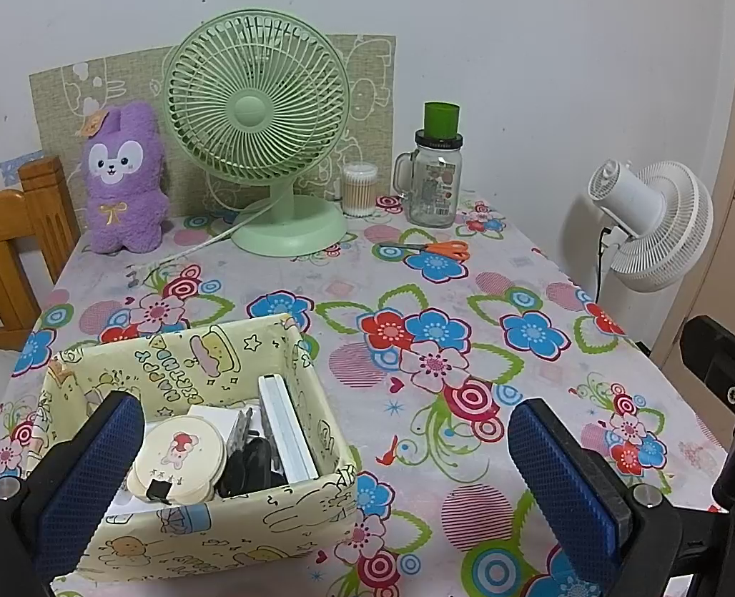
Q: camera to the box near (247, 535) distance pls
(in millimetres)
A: Close to 218mm.
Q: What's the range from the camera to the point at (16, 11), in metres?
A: 0.401m.
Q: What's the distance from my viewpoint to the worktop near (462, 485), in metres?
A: Depth: 0.323m.
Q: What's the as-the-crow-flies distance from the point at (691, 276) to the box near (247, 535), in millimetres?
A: Around 1464mm.
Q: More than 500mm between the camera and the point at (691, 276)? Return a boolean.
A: true
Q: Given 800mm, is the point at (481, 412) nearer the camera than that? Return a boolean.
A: true
